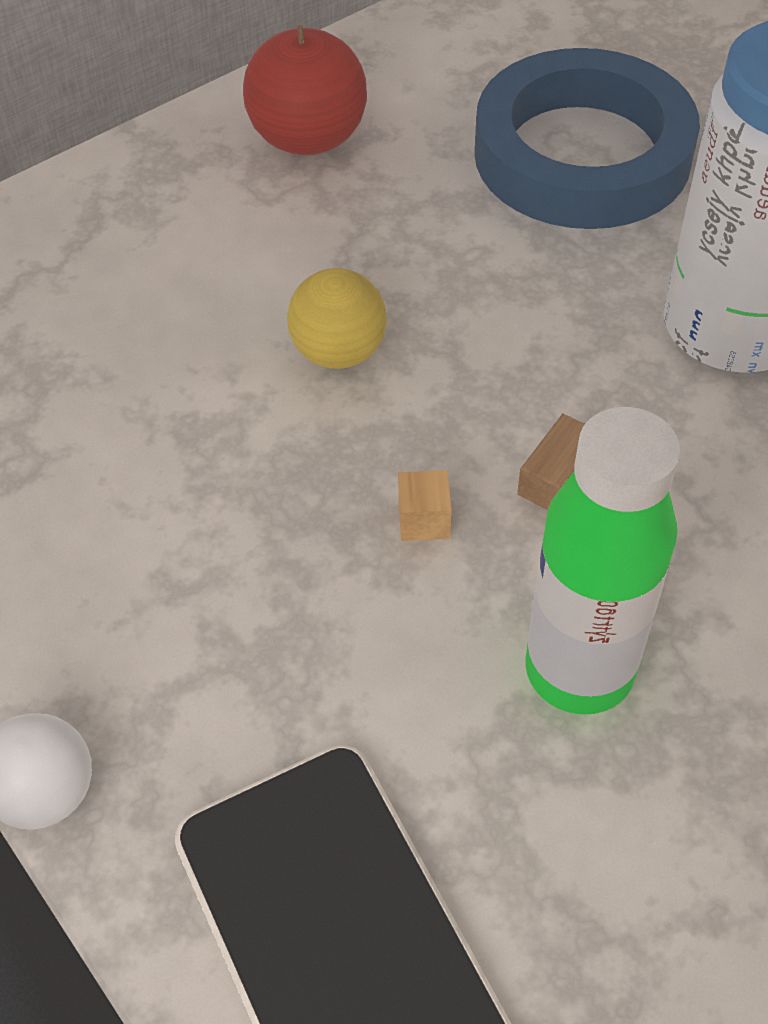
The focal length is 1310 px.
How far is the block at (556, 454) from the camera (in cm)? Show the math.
True size: about 3.9 cm
Edge pixels: (527, 498), (579, 422)
Size in pixels = sqrt((579 - 527)^2 + (498 - 422)^2) = 92 px
Depth = focal length * true size / size in pixels = 1310 * 3.9 / 92 = 55.5 cm
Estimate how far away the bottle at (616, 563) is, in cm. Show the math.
True size: about 4.1 cm
Edge pixels: (542, 545), (665, 575)
Size in pixels = sqrt((665 - 542)^2 + (575 - 545)^2) = 127 px
Depth = focal length * true size / size in pixels = 1310 * 4.1 / 127 = 42.3 cm
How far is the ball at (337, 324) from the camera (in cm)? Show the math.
True size: about 4.3 cm
Edge pixels: (337, 268), (337, 368)
Size in pixels = 368 - 268 = 100 px
Depth = focal length * true size / size in pixels = 1310 * 4.3 / 100 = 56.3 cm
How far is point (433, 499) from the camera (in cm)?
52.4
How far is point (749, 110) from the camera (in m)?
0.482
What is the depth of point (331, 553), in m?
0.534
